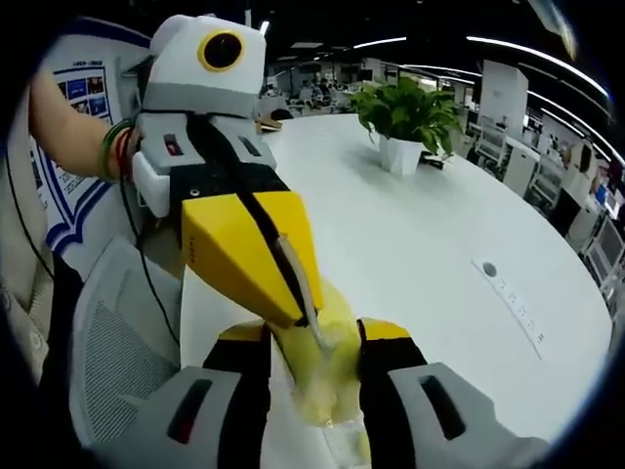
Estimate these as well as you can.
Q1. Tell me if the potted plant @ (411, 112) is farther away than pixel (428, 277). (yes/no)
A1. Yes

Q2. Compute the depth of pixel (470, 113) in camera coordinates. (in centimeters) Reply in plain English.
A2. The distance between the lens and pixel (470, 113) is 324.5cm.

Q3. Please determine whether the white table @ (430, 224) is closer to the camera than pixel (475, 279). (yes/no)
A3. No

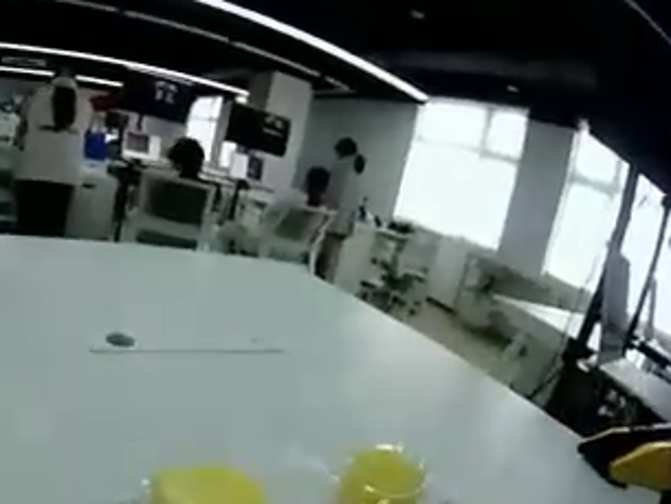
Q4. Tell me if pixel (342, 463) is farther away than the round block @ (381, 487). (yes/no)
A4. Yes

Q5. Compute the depth of the small dark disc @ (122, 340) in camera coordinates. (in centimeters) Reply in plain English.
A5. The distance between the lens and the small dark disc @ (122, 340) is 55.3cm.

Q6. Please determine whether pixel (399, 108) is closer to the camera than pixel (144, 276). (yes/no)
A6. No

